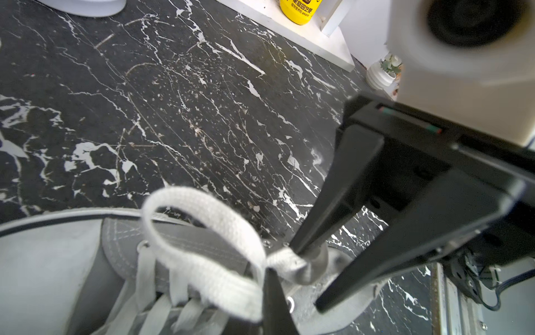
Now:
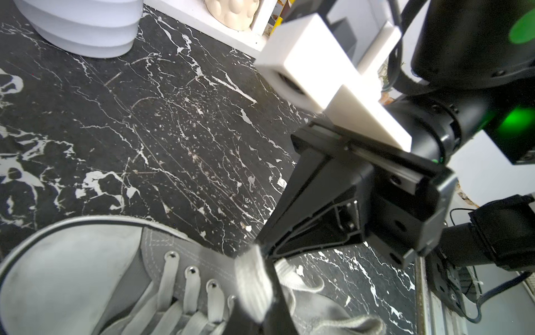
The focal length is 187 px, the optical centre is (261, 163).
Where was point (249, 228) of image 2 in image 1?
[257, 208]
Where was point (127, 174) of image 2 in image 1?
[122, 147]
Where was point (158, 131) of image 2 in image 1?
[157, 100]
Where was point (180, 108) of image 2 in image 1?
[181, 76]
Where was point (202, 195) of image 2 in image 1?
[206, 172]
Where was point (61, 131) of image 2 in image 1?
[46, 97]
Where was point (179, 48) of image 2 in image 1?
[178, 11]
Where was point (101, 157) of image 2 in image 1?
[92, 127]
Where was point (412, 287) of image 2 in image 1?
[427, 273]
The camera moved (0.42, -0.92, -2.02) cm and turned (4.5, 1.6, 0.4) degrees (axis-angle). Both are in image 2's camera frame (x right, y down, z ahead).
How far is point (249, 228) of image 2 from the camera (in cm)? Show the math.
In image 1: (257, 208)
Lens distortion: small
Without the rotation = (257, 208) rotated by (-4.5, -1.6, -0.4) degrees = (252, 224)
Disparity in y = 224 - 228 = -4 px, too small to triangulate
Estimated depth ~ 20.2 cm
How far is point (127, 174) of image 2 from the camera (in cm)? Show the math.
In image 1: (122, 147)
Lens distortion: small
Without the rotation = (122, 147) rotated by (-4.5, -1.6, -0.4) degrees = (114, 163)
Disparity in x = 114 - 127 = -13 px
Pixels from centre = 114 - 261 = -147 px
Depth = (focal length * move right - pixels from centre * move ahead) / disparity = (187 * 0.42 - (-147) * (-2.02)) / (-13) = (78.54 - 296.94) / (-13) = -218.4 / (-13) = 16.8 cm
